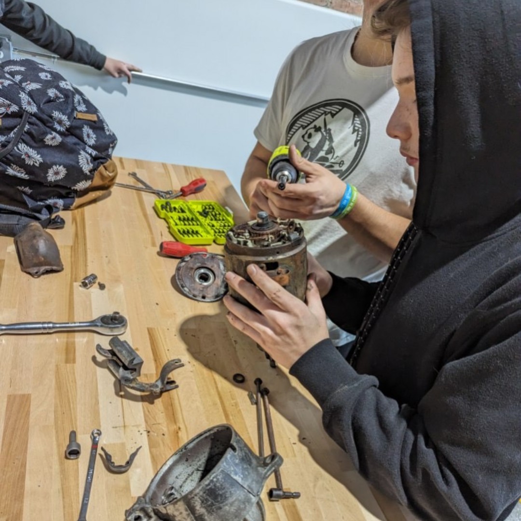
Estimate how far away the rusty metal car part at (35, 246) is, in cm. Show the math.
Edge pixels: (30, 222), (44, 274)
Real size parallel to the image plane ~ 13.9 cm
Size in the image = sqrt((44 - 30)**2 + (274 - 222)**2) = 54 px
Focal length ~ 480 px
Depth = focal length * real size / size in the image = 480 * 13.9 / 54 = 123.6 cm
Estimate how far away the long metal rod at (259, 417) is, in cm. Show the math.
Edge pixels: (257, 378), (260, 457)
Real size parallel to the image plane ~ 15.8 cm
Size in the image = sqrt((260 - 257)**2 + (457 - 378)**2) = 79 px
Depth = focal length * real size / size in the image = 480 * 15.8 / 79 = 96.0 cm
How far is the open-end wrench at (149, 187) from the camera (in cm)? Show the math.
Edge pixels: (128, 175), (174, 197)
Real size parallel to the image plane ~ 19.6 cm
Size in the image = sqrt((174 - 128)**2 + (197 - 175)**2) = 51 px
Depth = focal length * real size / size in the image = 480 * 19.6 / 51 = 184.5 cm
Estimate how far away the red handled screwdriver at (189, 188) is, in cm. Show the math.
Edge pixels: (176, 196), (206, 181)
Real size parallel to the image plane ~ 13.0 cm
Size in the image = sqrt((206 - 176)**2 + (196 - 181)**2) = 34 px
Depth = focal length * real size / size in the image = 480 * 13.0 / 34 = 183.5 cm
